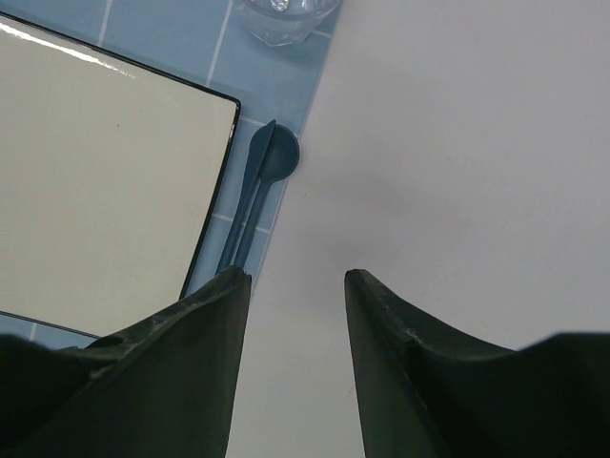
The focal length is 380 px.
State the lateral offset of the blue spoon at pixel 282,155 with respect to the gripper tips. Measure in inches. left by 0.5
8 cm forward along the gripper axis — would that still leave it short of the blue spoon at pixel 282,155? Yep.
